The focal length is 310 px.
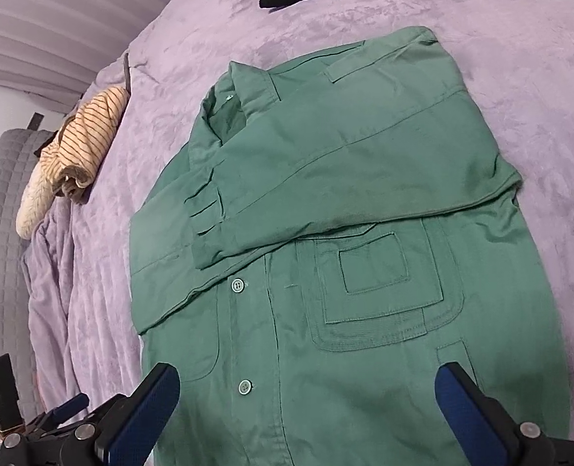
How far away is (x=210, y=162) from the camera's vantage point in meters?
0.396

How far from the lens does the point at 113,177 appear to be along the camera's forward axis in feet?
2.269

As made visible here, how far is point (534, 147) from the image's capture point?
176 millimetres

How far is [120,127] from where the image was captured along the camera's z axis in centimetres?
75.0

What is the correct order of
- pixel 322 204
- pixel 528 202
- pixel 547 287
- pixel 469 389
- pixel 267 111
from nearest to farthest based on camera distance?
pixel 469 389, pixel 547 287, pixel 528 202, pixel 322 204, pixel 267 111

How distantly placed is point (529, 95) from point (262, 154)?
28.0 cm

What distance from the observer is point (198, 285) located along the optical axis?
357mm

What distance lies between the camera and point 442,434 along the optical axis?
157 mm

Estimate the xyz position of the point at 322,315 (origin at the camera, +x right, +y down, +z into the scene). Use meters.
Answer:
(0.030, 0.069, 0.249)

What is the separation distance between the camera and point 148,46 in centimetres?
88.5

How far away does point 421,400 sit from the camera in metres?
0.175

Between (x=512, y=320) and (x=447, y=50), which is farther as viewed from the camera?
(x=447, y=50)

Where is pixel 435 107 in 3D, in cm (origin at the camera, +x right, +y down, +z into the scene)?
(12.7, -11.6, 23.0)

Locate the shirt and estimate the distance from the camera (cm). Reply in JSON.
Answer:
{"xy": [364, 338], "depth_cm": 21.8}

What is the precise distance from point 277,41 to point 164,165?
0.917 ft

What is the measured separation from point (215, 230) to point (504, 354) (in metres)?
0.319

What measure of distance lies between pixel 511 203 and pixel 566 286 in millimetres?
74

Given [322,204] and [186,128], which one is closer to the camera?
[322,204]
